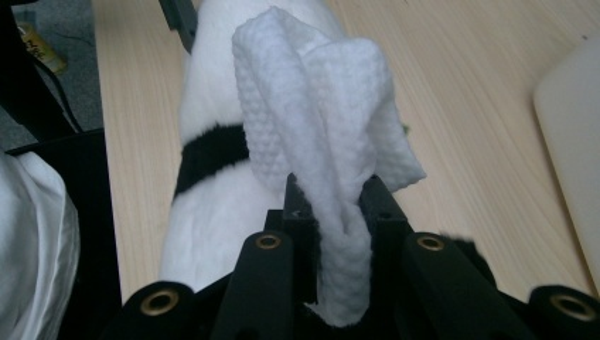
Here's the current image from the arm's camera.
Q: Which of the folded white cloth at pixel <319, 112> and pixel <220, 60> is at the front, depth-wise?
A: the folded white cloth at pixel <319, 112>
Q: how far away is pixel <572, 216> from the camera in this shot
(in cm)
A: about 25.8 centimetres
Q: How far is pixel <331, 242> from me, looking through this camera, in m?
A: about 0.079 metres
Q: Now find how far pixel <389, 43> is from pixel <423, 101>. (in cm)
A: about 7.9 centimetres
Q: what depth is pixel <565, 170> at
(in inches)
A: about 10.4 inches
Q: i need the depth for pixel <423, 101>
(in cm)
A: about 30.8 centimetres
